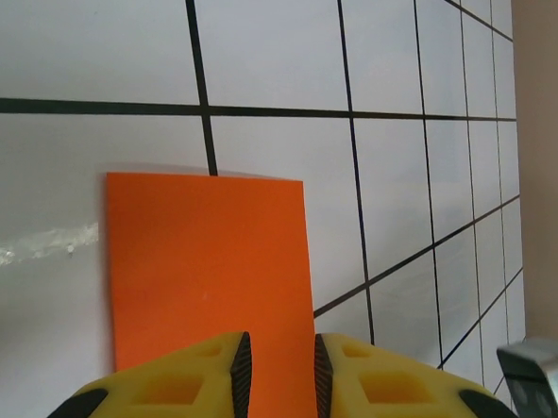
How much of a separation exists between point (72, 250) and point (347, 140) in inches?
5.96

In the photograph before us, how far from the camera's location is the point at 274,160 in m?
0.168

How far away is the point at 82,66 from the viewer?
111mm

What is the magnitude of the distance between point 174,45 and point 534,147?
0.557 metres

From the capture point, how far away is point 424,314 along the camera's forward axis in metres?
0.281

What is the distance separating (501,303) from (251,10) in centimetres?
43.3

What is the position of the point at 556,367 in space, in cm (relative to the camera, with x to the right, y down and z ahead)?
(11.6, 6.6, 15.4)

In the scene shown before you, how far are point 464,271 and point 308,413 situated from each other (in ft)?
0.755

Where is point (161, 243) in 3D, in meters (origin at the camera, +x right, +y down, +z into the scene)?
(-0.040, 0.012, 0.129)

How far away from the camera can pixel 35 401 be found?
0.332ft

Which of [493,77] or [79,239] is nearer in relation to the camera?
[79,239]

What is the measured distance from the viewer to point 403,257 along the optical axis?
258 mm

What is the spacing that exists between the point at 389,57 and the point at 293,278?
0.164 metres

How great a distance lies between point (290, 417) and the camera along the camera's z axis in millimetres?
173

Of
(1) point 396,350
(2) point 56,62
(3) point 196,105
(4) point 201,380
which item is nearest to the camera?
(4) point 201,380

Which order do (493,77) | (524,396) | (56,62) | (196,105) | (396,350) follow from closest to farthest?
1. (56,62)
2. (196,105)
3. (524,396)
4. (396,350)
5. (493,77)

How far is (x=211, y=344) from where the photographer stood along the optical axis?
0.270ft

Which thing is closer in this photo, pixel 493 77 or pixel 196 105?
pixel 196 105

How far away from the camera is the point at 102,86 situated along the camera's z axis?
0.115 m

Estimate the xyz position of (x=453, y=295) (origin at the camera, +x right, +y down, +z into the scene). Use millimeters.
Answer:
(153, 76, 324)

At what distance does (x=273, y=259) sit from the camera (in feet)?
0.548

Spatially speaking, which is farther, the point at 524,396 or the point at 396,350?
the point at 396,350
